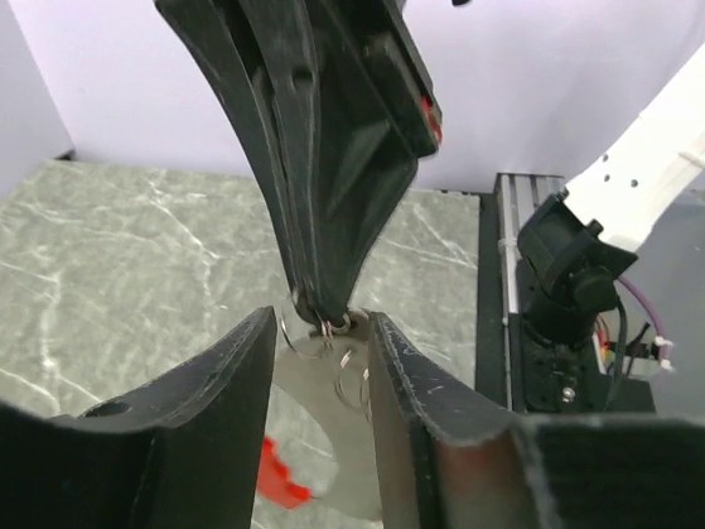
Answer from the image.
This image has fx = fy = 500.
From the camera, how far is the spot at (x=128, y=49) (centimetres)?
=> 70.4 centimetres
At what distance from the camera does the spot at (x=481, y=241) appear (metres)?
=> 0.633 metres
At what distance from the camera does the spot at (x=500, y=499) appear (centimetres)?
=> 4.0 centimetres
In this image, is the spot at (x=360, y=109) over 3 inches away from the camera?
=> yes
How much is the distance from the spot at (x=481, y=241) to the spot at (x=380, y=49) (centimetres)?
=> 48.7 centimetres
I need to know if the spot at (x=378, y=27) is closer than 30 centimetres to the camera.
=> yes
